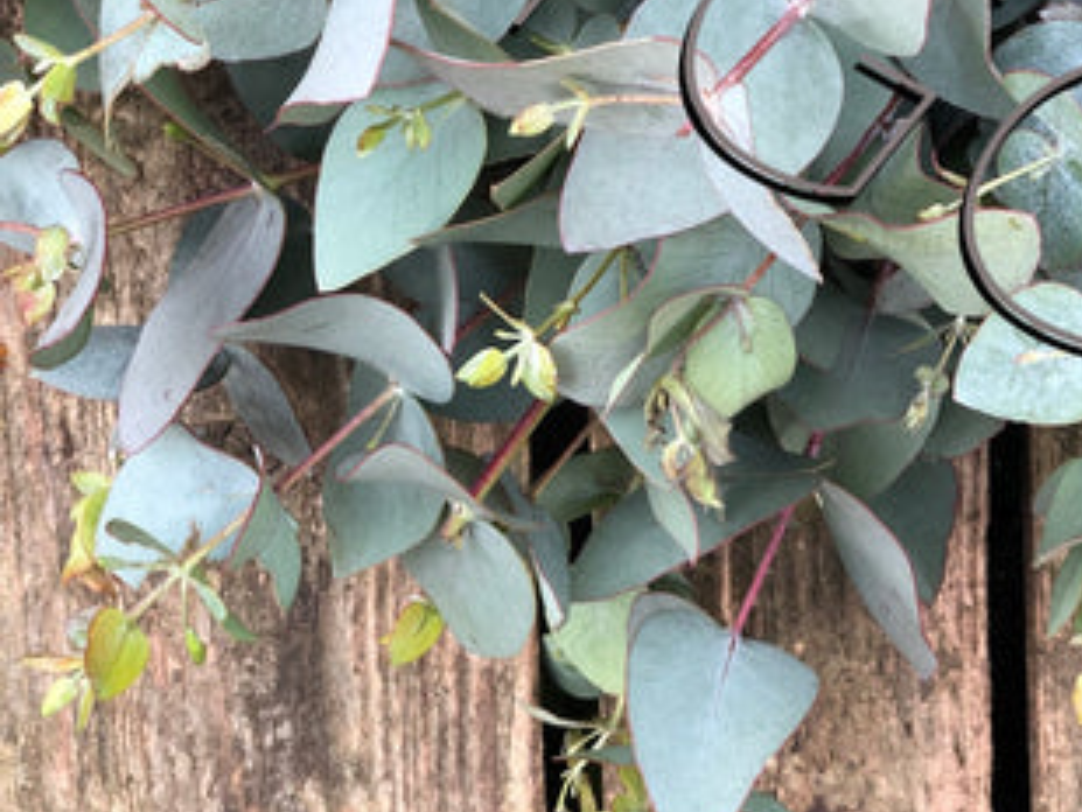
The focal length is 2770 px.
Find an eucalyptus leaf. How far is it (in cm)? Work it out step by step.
Location: (197, 316)
Endpoints: (120, 446), (271, 197)
Size in pixels = sqrt((271 - 120)^2 + (446 - 197)^2) = 291 px
Physical size ≈ 6.3 cm
Depth = focal length * physical size / size in pixels = 2770 * 6.3 / 291 = 60.0 cm
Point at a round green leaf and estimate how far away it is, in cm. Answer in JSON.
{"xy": [705, 715], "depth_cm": 59.5}
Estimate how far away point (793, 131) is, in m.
0.527
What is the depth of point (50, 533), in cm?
67.0
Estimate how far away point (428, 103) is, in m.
0.562
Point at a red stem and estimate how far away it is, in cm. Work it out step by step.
Location: (768, 558)
Endpoints: (730, 645), (821, 435)
Size in pixels = sqrt((821 - 730)^2 + (645 - 435)^2) = 229 px
Physical size ≈ 5.2 cm
Depth = focal length * physical size / size in pixels = 2770 * 5.2 / 229 = 62.9 cm
